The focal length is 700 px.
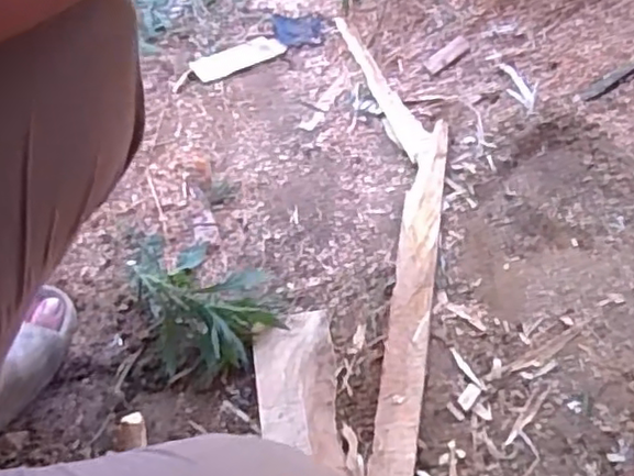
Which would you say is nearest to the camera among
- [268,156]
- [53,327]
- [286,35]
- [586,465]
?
[586,465]

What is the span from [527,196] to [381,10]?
1.422ft

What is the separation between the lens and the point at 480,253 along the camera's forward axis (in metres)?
0.88

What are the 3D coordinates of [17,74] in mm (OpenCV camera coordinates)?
(-185, -103, 455)

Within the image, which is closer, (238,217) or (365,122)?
(238,217)

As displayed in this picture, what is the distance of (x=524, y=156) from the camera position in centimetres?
98.4

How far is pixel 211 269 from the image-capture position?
898 millimetres

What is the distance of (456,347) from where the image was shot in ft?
2.63

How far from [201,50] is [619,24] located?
0.69 meters

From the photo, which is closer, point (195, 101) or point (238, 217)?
point (238, 217)

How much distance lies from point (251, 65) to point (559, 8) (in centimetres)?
51.8

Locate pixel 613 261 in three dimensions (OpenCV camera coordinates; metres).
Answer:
(0.362, 0.028, 0.824)

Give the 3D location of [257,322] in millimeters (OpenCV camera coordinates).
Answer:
(-65, 96, 819)

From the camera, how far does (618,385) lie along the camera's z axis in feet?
2.42

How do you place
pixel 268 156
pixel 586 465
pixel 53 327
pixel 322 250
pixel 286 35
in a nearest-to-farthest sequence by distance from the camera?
pixel 586 465
pixel 53 327
pixel 322 250
pixel 268 156
pixel 286 35

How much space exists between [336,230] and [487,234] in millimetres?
199

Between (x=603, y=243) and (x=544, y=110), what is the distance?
237mm

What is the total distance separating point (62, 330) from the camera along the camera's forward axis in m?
0.83

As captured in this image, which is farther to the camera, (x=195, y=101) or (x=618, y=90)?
(x=195, y=101)

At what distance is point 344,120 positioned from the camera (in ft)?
3.56

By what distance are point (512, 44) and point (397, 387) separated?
59.2cm

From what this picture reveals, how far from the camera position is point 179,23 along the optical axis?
49.73 inches

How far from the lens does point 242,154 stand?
3.410 ft
